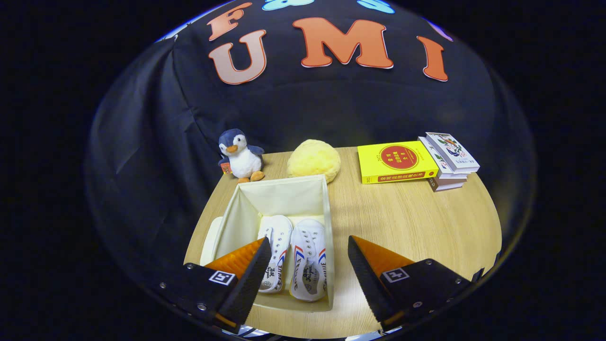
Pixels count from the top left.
* **viewer distance to the surface at x=337, y=149:** 63.8 centimeters
* **deeper object, the surface at x=305, y=206 vs the surface at x=192, y=146:** the surface at x=192, y=146
* **est. distance the surface at x=234, y=209 to the surface at x=337, y=149:** 48.5 centimeters
* **the surface at x=321, y=125 to the surface at x=300, y=204 depth separation:** 29.0 centimeters
